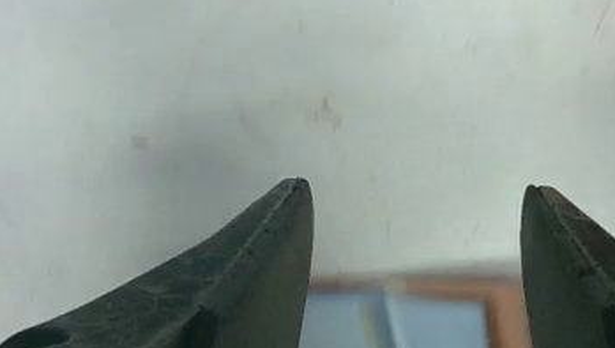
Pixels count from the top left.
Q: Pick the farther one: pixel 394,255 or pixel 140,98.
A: Comparing pixel 394,255 with pixel 140,98, the object at greater depth is pixel 140,98.
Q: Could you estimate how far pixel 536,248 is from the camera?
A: Pixel 536,248 lies at roughly 122 millimeters from the camera.
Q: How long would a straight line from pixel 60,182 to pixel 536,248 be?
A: From pixel 60,182 to pixel 536,248 it is 418 millimeters.
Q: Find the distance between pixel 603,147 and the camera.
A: The camera sees pixel 603,147 at a depth of 311 millimeters.
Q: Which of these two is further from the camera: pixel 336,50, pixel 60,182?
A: In this photo, of pixel 336,50 and pixel 60,182, the more distant one is pixel 60,182.
